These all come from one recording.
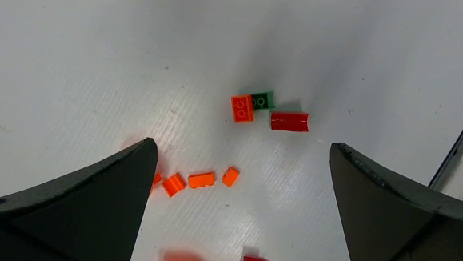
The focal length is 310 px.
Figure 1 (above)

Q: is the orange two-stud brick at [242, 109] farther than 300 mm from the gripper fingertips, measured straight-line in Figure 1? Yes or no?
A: no
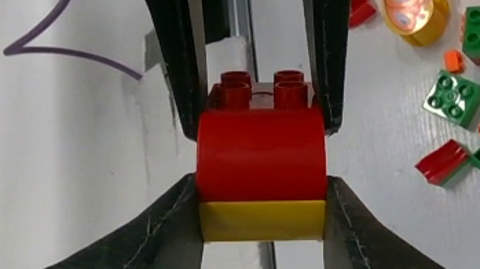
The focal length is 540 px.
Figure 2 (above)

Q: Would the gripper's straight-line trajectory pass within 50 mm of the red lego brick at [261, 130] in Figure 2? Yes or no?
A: yes
